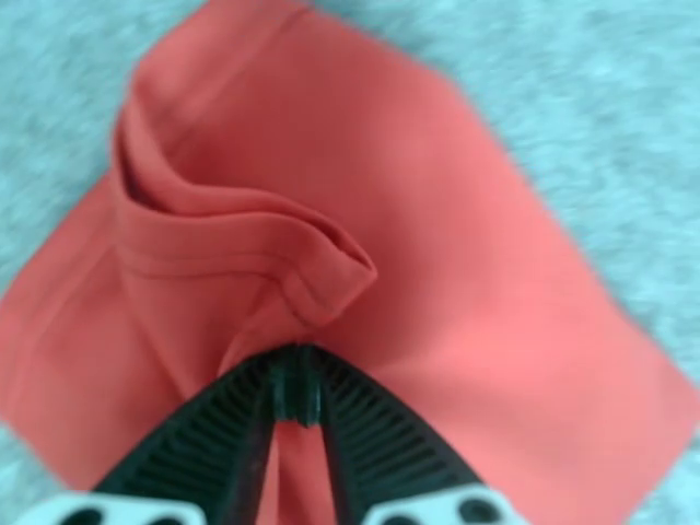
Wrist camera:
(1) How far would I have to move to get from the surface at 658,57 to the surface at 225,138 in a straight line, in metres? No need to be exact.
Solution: 0.14
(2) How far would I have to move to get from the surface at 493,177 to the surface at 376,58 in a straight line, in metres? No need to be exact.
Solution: 0.05
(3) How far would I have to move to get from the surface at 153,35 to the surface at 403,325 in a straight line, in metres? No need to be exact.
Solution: 0.12
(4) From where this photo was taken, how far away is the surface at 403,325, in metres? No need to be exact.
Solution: 0.13
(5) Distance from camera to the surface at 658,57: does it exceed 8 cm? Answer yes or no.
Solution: Yes
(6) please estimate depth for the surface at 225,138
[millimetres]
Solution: 134
